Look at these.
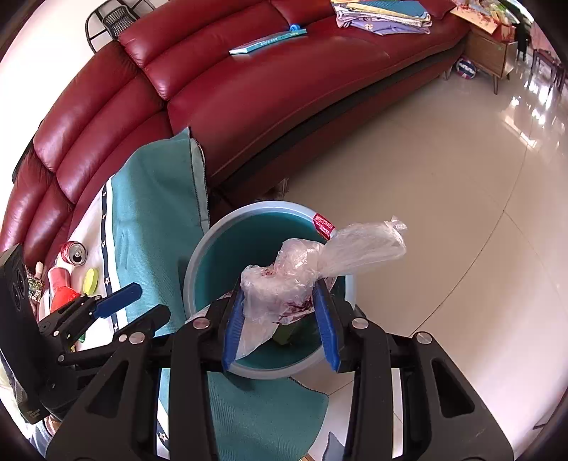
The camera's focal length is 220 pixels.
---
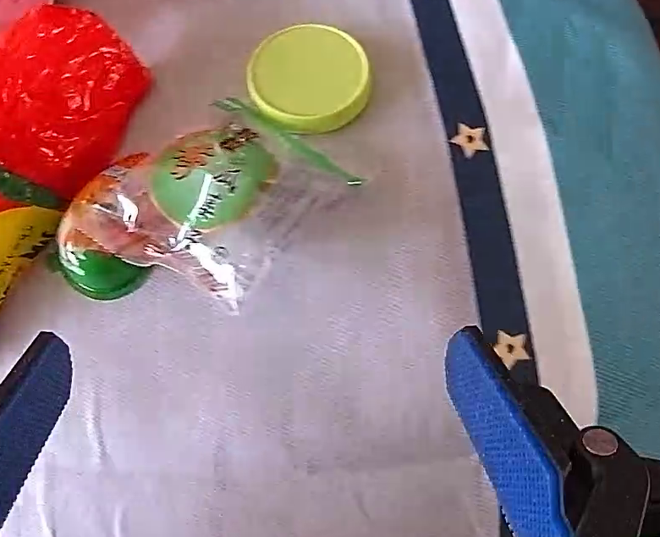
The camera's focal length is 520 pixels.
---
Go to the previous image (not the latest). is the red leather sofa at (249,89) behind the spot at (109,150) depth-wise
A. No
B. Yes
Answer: A
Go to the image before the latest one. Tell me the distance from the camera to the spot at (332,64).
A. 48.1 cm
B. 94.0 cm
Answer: A
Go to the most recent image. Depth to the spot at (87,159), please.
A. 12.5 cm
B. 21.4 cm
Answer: B
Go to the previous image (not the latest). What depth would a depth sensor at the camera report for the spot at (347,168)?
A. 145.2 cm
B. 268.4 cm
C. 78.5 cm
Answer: C
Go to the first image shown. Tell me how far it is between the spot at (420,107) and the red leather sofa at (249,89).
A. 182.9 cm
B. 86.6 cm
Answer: B
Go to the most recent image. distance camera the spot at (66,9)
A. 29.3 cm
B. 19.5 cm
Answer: B
